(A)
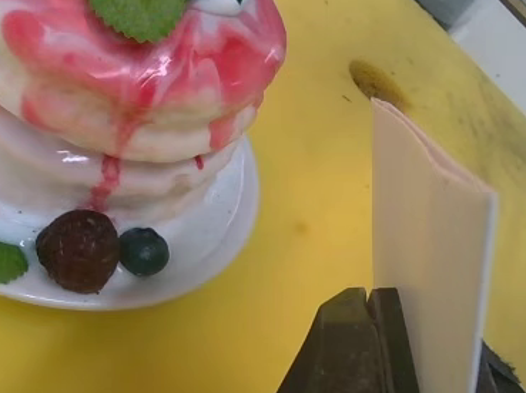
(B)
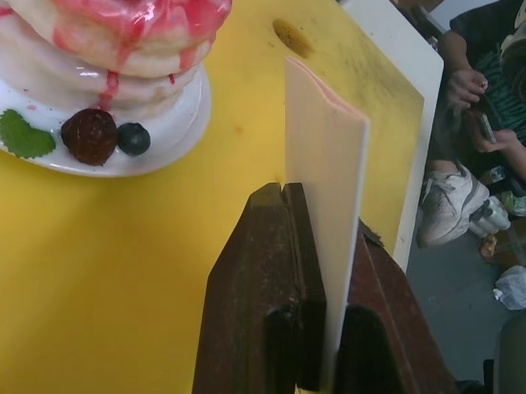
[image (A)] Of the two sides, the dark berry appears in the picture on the left.
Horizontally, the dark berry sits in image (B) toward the left.
